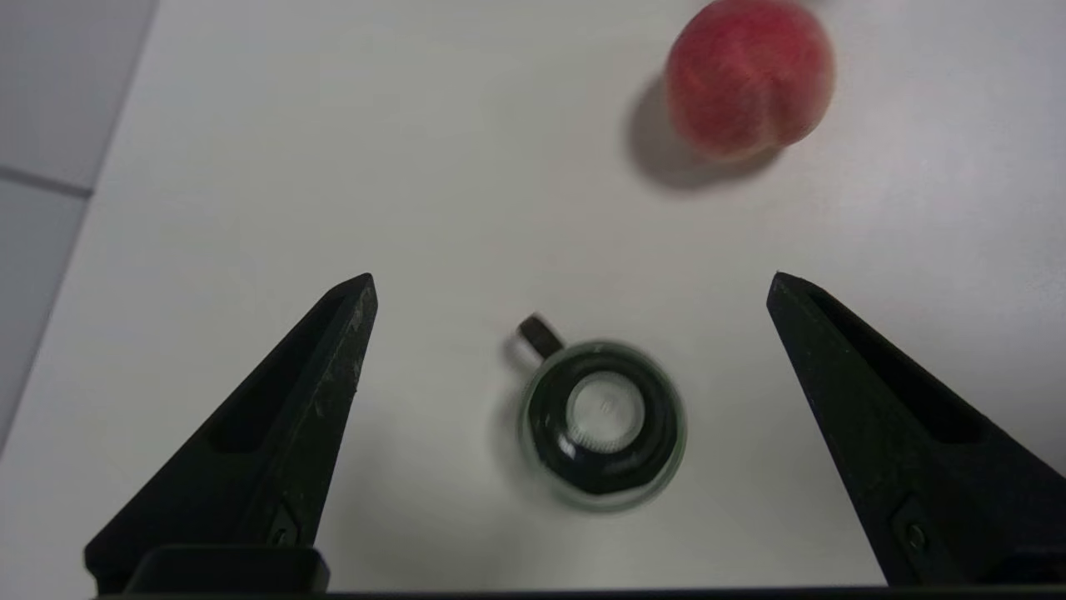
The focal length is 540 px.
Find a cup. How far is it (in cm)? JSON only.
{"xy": [603, 421], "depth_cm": 24.2}
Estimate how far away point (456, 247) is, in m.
0.31
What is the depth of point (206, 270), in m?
0.35
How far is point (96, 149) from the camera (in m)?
0.36
